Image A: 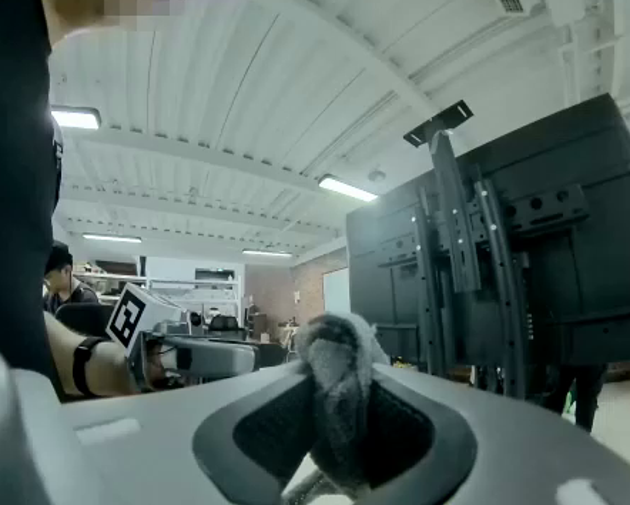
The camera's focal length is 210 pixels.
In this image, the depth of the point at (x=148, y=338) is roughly 7 in.
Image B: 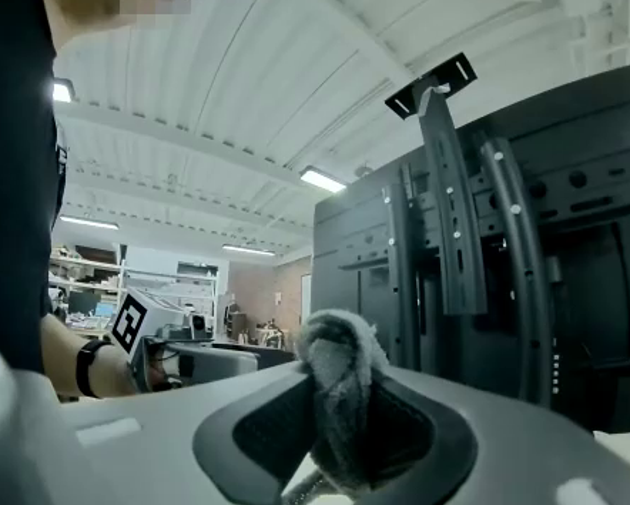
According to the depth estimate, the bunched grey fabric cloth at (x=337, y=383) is 3 in from the camera.
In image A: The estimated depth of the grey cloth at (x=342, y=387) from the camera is 3 in.
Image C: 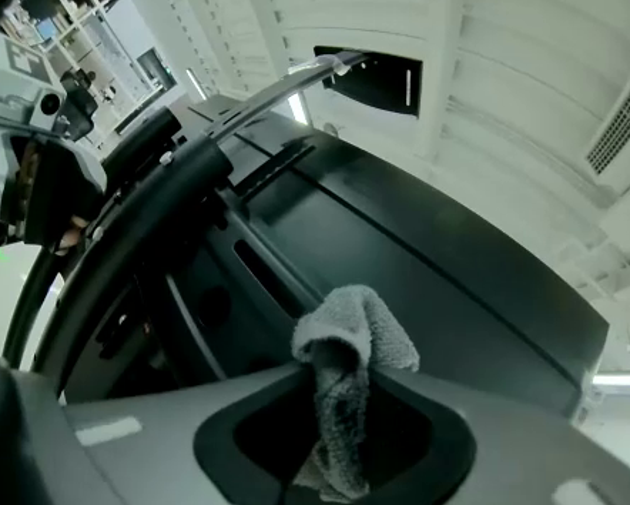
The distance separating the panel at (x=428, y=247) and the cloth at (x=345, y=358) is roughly 7 in.
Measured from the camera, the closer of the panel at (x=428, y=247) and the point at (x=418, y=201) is the panel at (x=428, y=247).
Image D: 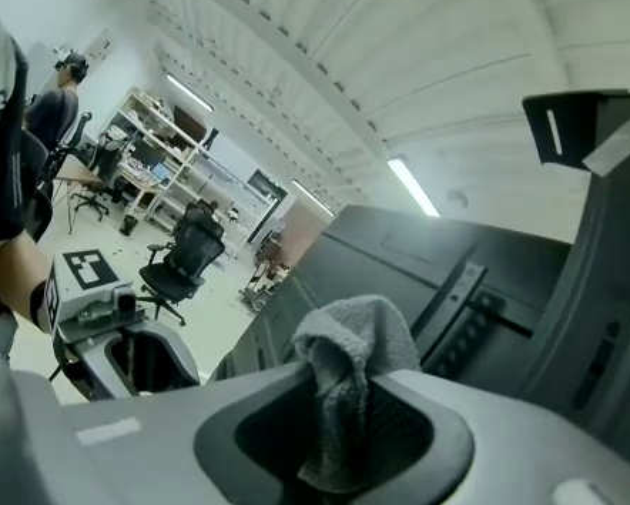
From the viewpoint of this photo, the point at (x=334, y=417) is 3 in away.
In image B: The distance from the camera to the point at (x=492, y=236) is 11 in.
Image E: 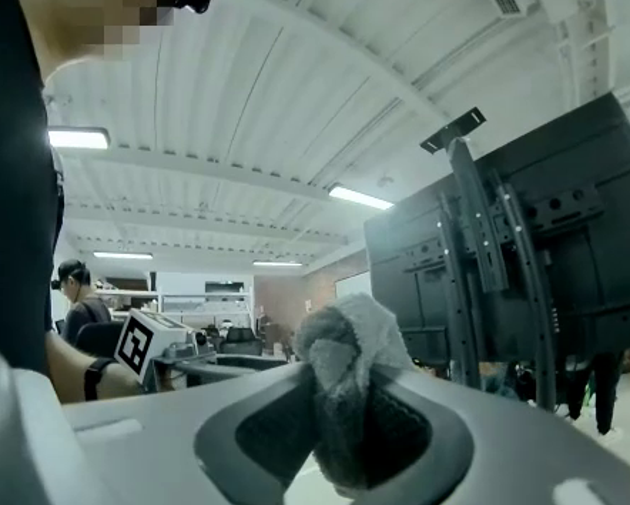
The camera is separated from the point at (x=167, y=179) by 93 in.
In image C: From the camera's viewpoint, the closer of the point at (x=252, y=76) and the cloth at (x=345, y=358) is the cloth at (x=345, y=358).
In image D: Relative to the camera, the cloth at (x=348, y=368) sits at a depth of 3 in.
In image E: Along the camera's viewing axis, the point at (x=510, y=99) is 51 in out.
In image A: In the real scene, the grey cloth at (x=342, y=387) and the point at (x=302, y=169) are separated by 111 in, point to point.
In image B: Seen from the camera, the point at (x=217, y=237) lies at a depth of 191 in.
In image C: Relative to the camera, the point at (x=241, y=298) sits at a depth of 6 in.
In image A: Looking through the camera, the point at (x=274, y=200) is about 136 in away.
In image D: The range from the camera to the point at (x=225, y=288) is 151 in.
